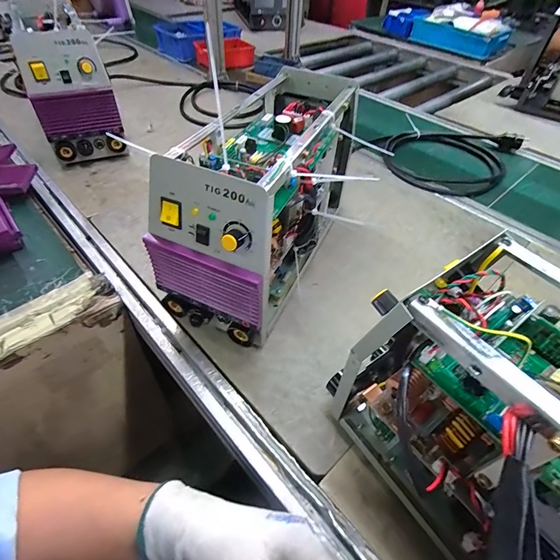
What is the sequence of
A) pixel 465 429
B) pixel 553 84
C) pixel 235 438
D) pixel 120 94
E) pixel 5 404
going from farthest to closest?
pixel 553 84 → pixel 120 94 → pixel 5 404 → pixel 235 438 → pixel 465 429

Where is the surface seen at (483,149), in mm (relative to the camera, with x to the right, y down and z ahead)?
(528, -338, 885)

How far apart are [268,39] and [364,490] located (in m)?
1.95

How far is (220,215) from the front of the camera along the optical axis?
0.34 metres

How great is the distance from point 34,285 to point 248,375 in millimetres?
352

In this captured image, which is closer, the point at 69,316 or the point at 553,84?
the point at 69,316

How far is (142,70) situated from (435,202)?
1.24 metres

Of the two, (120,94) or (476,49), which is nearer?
(120,94)

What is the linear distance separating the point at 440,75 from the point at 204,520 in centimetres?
170.4

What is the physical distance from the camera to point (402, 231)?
0.66m

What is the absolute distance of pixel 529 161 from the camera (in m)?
0.86

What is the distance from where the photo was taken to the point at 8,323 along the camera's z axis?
1.518ft

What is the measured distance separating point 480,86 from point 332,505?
5.046 feet

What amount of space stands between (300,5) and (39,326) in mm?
1306

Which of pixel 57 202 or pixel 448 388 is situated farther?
pixel 57 202

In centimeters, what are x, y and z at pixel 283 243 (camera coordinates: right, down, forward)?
(0.5, -5.0, 46.2)

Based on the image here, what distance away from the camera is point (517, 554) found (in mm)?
177

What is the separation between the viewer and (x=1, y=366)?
0.44m

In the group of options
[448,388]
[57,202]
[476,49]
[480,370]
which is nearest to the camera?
[480,370]

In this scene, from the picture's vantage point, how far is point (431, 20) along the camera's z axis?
1.55 meters

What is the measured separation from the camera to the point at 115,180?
0.74m

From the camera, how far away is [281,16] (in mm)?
1607

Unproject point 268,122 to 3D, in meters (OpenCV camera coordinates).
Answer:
(-0.017, -0.232, 0.503)
